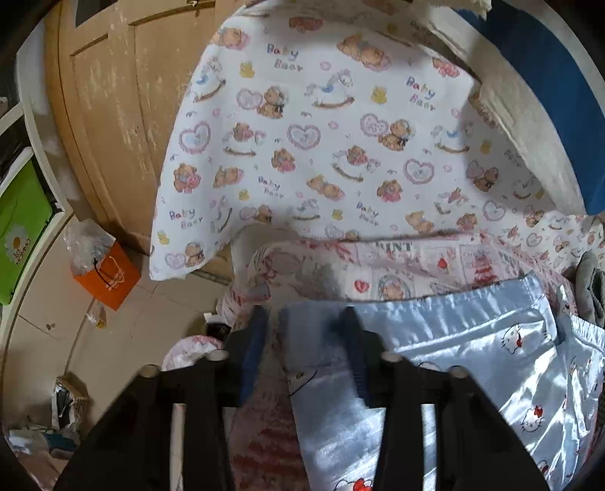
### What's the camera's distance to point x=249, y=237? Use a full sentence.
From where the picture was taken, point x=249, y=237 is about 0.371 meters away.

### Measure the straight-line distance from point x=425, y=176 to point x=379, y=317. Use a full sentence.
Measured point to point, point x=425, y=176 and point x=379, y=317 are 0.176 meters apart.

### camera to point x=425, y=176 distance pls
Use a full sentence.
The scene depth at point x=425, y=176 is 0.222 meters.

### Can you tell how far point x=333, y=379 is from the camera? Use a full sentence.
In this image, the depth of point x=333, y=379 is roughly 0.101 meters.

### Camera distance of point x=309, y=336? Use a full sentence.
As far as I can tell, point x=309, y=336 is 0.112 meters from the camera.

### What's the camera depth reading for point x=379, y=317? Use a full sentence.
From the viewpoint of this photo, point x=379, y=317 is 0.136 meters away.

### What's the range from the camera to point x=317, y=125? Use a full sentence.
The depth of point x=317, y=125 is 0.210 meters.

